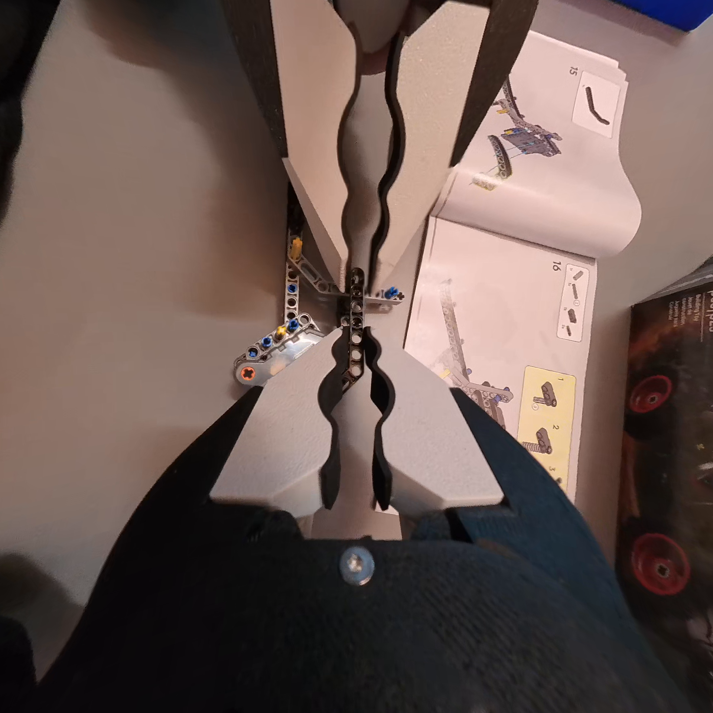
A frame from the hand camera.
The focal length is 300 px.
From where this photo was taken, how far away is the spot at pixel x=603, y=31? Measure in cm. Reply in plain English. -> Close to 25.0 cm.
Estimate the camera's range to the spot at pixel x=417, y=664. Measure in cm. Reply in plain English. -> It's 4.0 cm away.
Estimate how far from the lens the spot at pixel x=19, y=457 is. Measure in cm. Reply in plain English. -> It's about 16.5 cm away.
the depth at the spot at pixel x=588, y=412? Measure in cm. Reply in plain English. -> The spot at pixel x=588, y=412 sits about 20.3 cm away.
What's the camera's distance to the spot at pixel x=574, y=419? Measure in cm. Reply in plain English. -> 20.0 cm, roughly.
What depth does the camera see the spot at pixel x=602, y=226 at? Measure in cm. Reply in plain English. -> Somewhere near 19.4 cm.
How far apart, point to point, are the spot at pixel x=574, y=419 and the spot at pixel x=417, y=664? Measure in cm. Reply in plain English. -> Approximately 21.2 cm.
